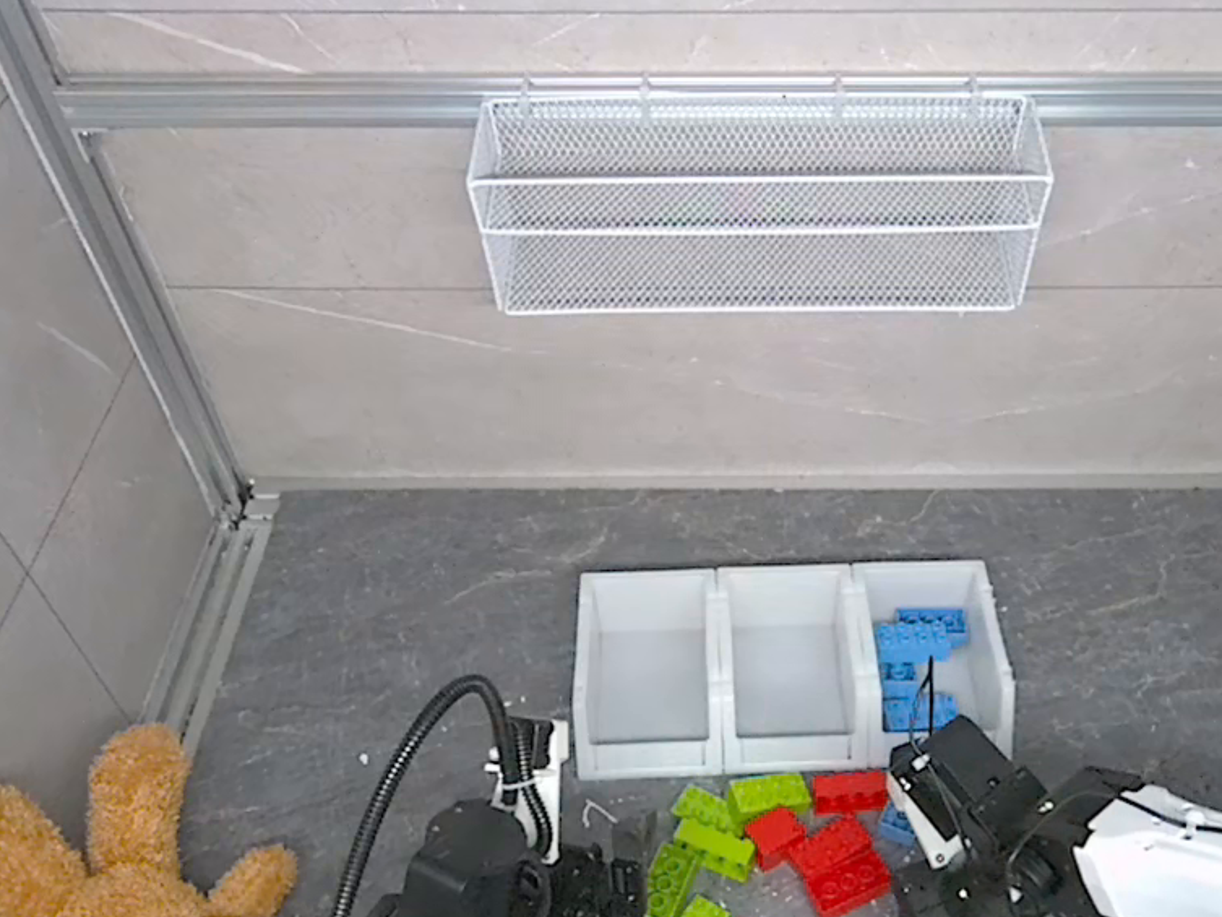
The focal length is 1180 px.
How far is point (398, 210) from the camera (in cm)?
102.5
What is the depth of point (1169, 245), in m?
1.062
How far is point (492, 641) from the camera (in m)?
1.111
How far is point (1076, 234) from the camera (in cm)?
105.3
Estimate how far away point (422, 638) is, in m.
1.114
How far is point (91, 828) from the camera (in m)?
0.902
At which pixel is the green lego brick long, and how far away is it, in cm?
(727, 851), 94.3 cm
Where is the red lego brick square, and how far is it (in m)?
(774, 835), 0.952 m
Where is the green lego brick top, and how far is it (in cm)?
(748, 797), 96.8 cm
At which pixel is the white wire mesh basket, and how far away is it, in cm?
(783, 174), 133.6 cm
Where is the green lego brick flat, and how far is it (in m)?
(693, 805), 0.989 m
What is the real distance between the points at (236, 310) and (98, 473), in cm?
19.4
